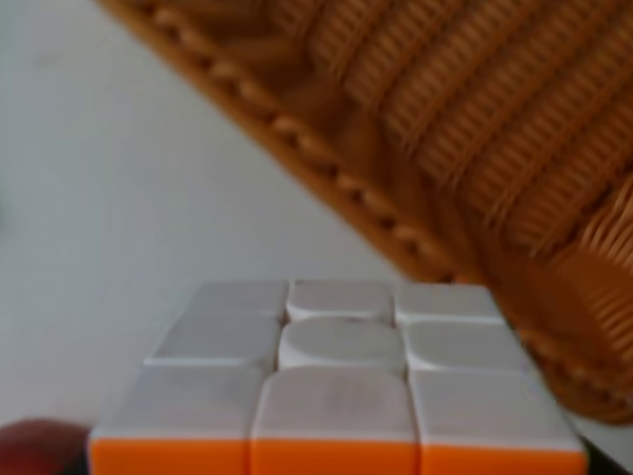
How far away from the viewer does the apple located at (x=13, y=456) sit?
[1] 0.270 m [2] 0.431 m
1
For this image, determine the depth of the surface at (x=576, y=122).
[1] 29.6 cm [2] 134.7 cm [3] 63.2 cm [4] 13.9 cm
1
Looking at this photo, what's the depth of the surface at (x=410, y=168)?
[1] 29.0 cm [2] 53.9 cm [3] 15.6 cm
1
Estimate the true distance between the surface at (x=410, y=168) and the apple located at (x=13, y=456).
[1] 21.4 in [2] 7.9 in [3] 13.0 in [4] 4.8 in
2
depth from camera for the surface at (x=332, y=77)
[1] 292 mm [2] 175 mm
1
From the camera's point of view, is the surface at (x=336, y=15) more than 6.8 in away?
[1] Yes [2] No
1
